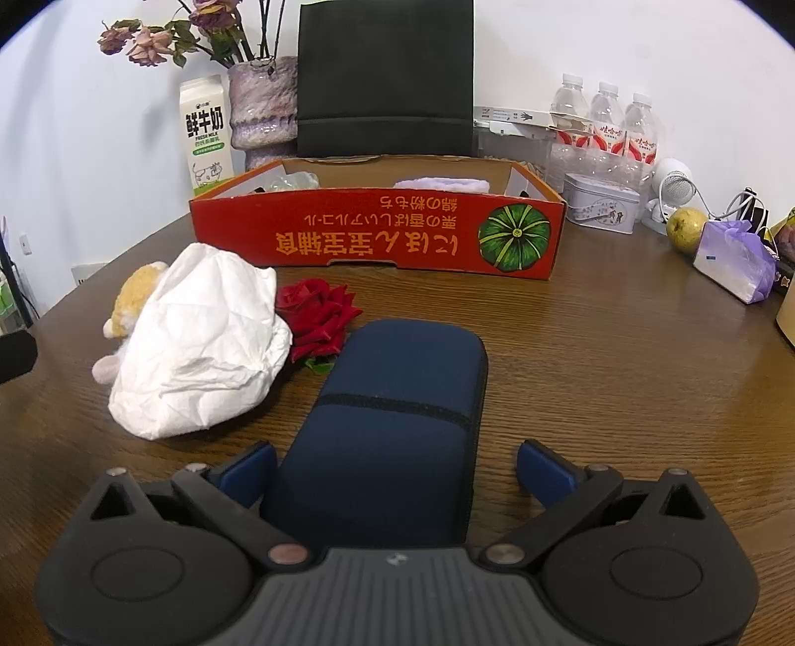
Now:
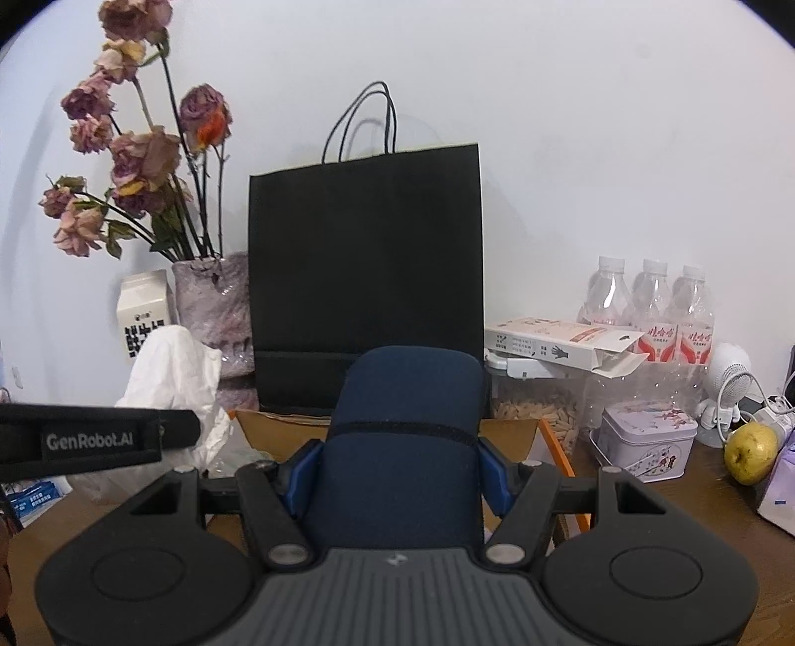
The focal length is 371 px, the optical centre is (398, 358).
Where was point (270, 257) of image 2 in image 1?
[316, 55]
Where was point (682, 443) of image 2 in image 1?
[627, 203]
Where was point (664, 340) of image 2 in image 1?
[614, 137]
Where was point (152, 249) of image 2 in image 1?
[212, 58]
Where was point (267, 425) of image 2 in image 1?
[308, 167]
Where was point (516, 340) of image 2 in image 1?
[497, 111]
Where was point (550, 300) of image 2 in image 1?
[525, 101]
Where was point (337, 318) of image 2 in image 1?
[366, 92]
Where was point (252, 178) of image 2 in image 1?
[303, 6]
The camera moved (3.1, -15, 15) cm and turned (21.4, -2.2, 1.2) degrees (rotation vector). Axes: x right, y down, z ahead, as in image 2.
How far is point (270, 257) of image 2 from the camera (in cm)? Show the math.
Same point in image 1: (316, 55)
Lens distortion: too large to triangulate
Depth: about 36.8 cm
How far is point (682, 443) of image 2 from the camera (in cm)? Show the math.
Same point in image 1: (627, 203)
Lens distortion: too large to triangulate
Depth: about 30.0 cm
